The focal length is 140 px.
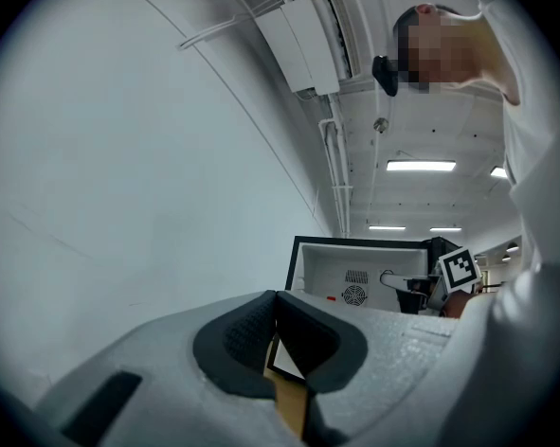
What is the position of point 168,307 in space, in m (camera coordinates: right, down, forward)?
(-0.505, 0.385, 0.493)

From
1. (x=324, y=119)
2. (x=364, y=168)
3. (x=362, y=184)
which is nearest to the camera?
(x=324, y=119)

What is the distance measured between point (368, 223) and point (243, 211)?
5.664 meters

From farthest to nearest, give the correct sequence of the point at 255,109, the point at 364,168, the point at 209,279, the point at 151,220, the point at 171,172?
the point at 364,168
the point at 255,109
the point at 209,279
the point at 171,172
the point at 151,220

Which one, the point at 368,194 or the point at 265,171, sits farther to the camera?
the point at 368,194

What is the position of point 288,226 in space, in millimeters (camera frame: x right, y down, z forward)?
(99, 38, 1644)

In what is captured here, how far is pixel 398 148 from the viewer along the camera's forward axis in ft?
7.632

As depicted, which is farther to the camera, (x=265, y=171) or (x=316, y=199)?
(x=316, y=199)

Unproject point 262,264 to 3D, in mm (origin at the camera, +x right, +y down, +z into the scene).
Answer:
(-141, 345, 1164)

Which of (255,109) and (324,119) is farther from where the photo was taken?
(324,119)

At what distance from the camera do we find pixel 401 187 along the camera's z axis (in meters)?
3.233

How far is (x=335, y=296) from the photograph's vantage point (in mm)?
528

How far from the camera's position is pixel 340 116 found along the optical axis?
156.8 cm

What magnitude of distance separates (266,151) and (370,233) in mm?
5512

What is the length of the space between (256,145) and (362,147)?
2.803m

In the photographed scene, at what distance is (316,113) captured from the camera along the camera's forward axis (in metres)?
2.069

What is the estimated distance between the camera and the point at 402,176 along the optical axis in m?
2.937

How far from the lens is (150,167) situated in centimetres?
44.9

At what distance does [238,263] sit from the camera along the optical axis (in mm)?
912

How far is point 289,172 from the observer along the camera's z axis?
1.643 m

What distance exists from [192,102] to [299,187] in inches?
61.93

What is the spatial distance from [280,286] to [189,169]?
4.300 feet

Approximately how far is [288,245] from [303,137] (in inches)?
69.23
